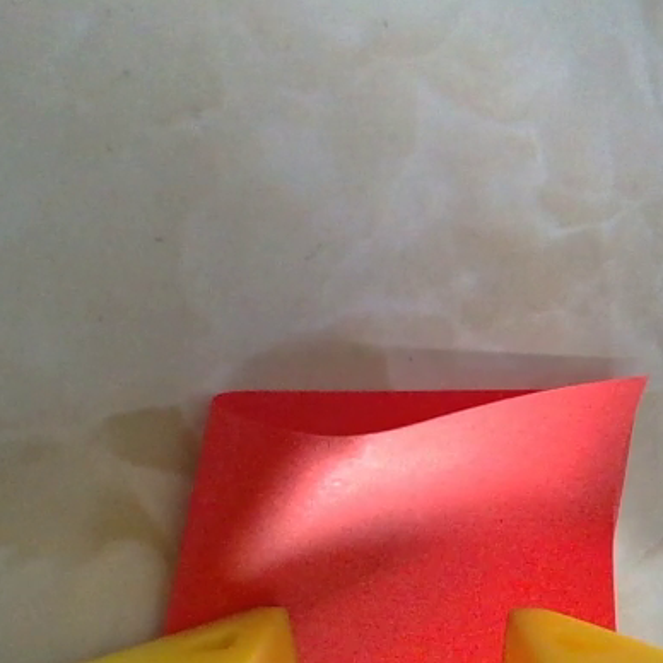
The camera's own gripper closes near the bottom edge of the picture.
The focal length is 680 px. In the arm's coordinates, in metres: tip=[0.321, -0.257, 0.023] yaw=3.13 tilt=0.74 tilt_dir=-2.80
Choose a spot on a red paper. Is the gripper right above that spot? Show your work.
Red paper: at (416, 527)
Spot straight below the gripper: (351, 612)
Offset right in the picture ≈ 0.012 m
Offset up in the picture ≈ 0.010 m
Picture right, in the arm's axes = (cos(yaw), sin(yaw)) = (cos(3.13), sin(3.13)) = (-1.000, 0.012)
Picture up, in the arm's axes = (-sin(yaw), cos(yaw)) = (-0.012, -1.000)
Move = offset right * picture right + offset up * picture up = 0.012 * (-1.000, 0.012) + 0.010 * (-0.012, -1.000) = (-0.012, -0.010) m
New position = tip + move = (0.321, -0.257) + (-0.012, -0.010) = (0.309, -0.267) m
Length of the move = sqrt((-0.012)^2 + (-0.010)^2) = 0.016 m
Lined up (within 0.02 m)? 0.016 < 0.02, so yes
